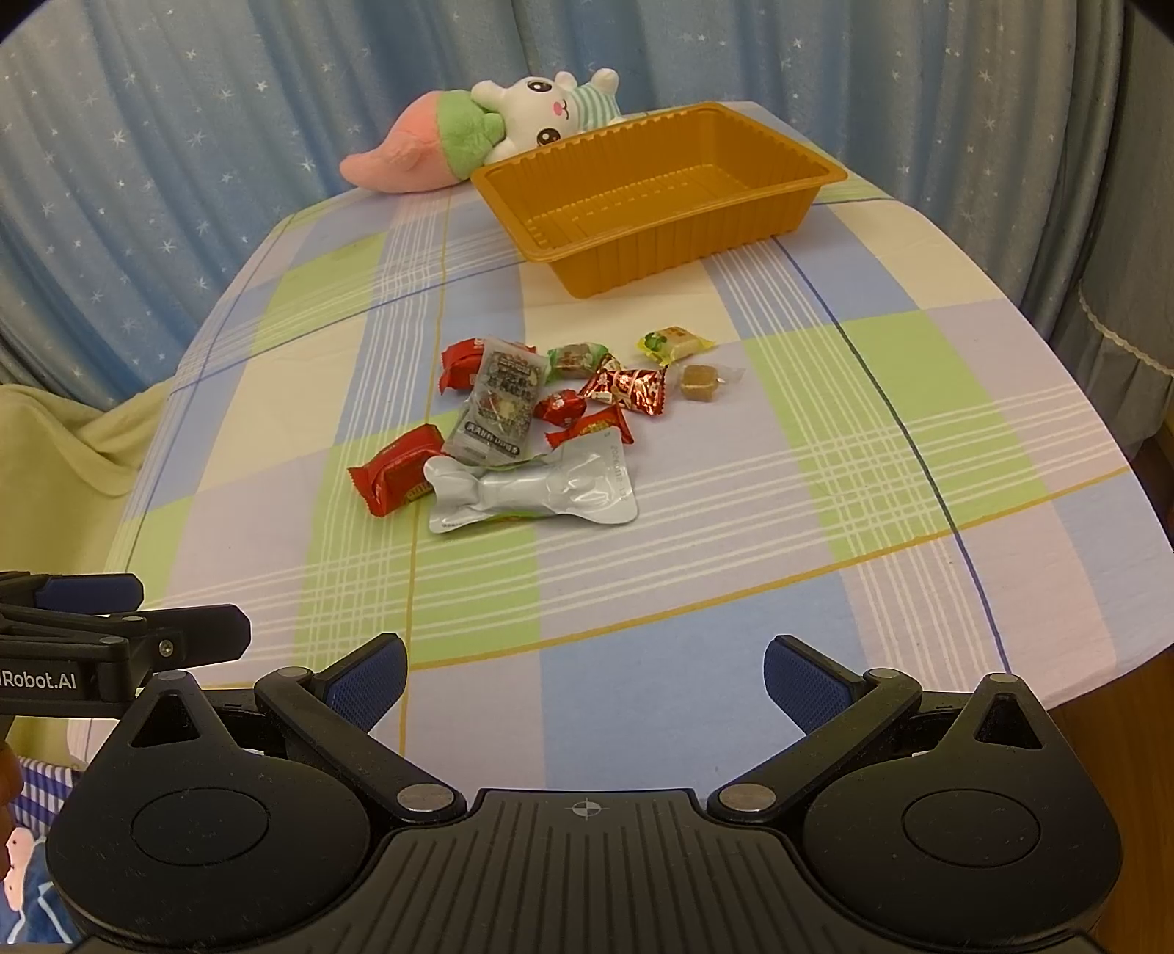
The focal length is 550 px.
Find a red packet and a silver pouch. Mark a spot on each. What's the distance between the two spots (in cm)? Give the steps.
Red packet: pixel (392, 478), depth ≈ 30.3 cm
Silver pouch: pixel (535, 492), depth ≈ 28.6 cm
Offset across the image ≈ 8.5 cm
Depth offset = 30.3 - 28.6 = 1.7 cm
Total distance = √(offset across the image² + depth offset²) = √(8.5² + 1.7²) = 8.7 cm
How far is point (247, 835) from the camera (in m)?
0.043
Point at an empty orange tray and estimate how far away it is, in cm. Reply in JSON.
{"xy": [660, 243], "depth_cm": 37.2}
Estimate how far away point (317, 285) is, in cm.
52.9
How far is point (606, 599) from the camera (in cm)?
26.5
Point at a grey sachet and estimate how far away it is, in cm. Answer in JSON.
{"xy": [499, 402], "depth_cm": 31.6}
